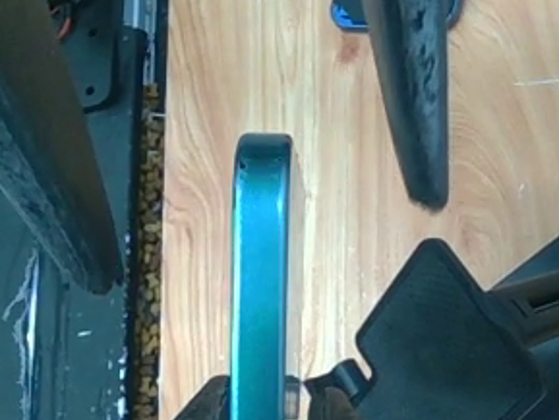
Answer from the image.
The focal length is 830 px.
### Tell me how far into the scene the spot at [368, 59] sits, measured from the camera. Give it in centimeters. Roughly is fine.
45 cm

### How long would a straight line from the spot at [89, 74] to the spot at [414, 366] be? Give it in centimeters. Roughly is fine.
31 cm

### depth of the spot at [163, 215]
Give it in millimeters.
479 mm

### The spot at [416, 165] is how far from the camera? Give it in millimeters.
121 mm

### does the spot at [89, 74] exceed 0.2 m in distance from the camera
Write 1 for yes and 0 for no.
1

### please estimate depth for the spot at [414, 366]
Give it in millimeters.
303 mm

